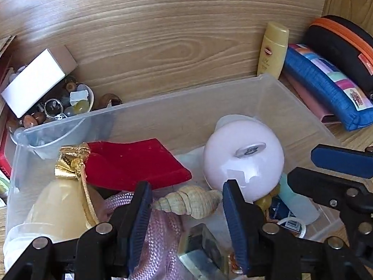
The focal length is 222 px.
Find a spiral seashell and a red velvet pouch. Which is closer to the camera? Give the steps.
Spiral seashell: at (188, 204), depth ~ 12.3 cm
Red velvet pouch: at (131, 162), depth ~ 15.3 cm
Comparison: 12.3 < 15.3
Answer: spiral seashell
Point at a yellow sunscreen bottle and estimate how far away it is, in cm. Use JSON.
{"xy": [273, 49], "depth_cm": 29.7}
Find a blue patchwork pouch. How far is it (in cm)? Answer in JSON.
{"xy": [332, 85], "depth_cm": 24.8}
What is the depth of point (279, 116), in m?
0.220
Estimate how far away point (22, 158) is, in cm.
14.6
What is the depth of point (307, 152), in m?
0.189
